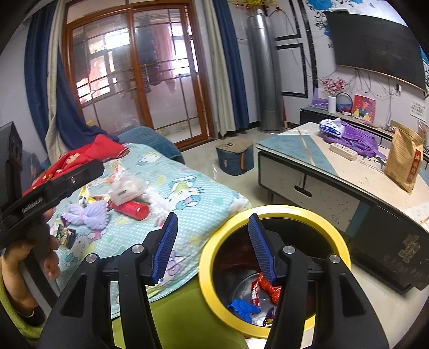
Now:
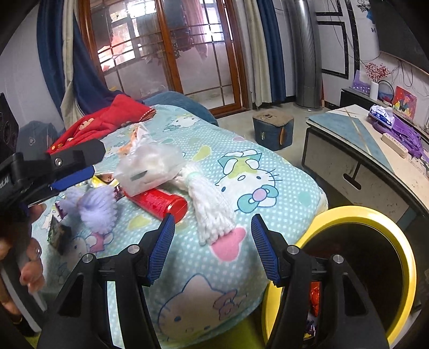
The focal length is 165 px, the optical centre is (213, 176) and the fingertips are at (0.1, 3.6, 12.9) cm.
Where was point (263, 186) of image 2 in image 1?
[191, 196]
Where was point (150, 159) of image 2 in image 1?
[127, 184]
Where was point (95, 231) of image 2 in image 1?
[94, 228]
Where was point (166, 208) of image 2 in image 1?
[136, 210]
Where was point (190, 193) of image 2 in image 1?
[149, 202]
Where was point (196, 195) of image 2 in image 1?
[152, 201]
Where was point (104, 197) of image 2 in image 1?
[100, 207]
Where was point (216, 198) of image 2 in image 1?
[164, 204]
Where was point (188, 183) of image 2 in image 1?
[148, 196]
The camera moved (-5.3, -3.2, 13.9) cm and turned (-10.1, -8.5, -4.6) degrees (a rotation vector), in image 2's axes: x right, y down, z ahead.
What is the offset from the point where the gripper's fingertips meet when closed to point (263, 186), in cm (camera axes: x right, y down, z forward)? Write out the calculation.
Same point in image 1: (191, 196)
Lens distortion: small
Corrected for the turn = (191, 196) rotated by (10.1, 8.5, 4.6) degrees = (215, 166)
Disparity in x = 215 - 263 = -48 px
Pixels from centre = 215 - 213 = 2 px
Depth = (focal length * move right - pixels from centre * move ahead) / disparity = (165 * (-5.3) - 2 * 13.9) / (-48) = (-874.5 - 27.8) / (-48) = -902.3 / (-48) = 18.8 cm
Right of the camera ~ 5.9 cm
Down from the camera ~ 1.2 cm
From the fingertips = (right, down, depth) - fingertips = (5.9, 1.2, 18.8) - (0.1, 3.6, 12.9) = (5.8, -2.4, 5.9) cm
Would closing now pinch that exact spot? no
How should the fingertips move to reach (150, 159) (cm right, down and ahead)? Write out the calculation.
Same point in image 1: (127, 184)
Lens distortion: too large to triangulate
Estimated depth ~ 16.3 cm
Right of the camera ~ -6.5 cm
Down from the camera ~ -1.8 cm
From the fingertips = (right, down, depth) - fingertips = (-6.5, -1.8, 16.3) - (0.1, 3.6, 12.9) = (-6.6, -5.4, 3.4) cm
Would closing now pinch that exact spot? no
